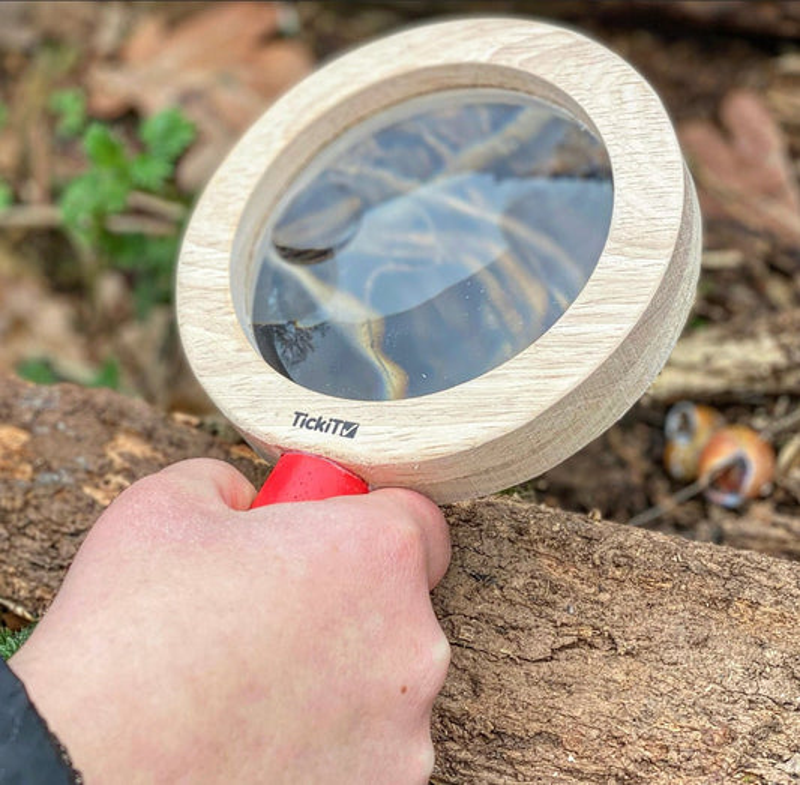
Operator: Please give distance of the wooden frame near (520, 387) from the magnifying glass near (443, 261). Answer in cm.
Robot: ~6.2 centimetres
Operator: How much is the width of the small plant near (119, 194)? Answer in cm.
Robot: ~4.1 centimetres
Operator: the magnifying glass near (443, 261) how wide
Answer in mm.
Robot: ~115 millimetres
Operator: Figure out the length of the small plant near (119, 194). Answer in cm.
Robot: ~6.6 centimetres
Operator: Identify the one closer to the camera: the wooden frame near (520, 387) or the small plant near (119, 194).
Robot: the wooden frame
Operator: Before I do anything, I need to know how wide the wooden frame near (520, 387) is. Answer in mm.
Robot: ~107 millimetres
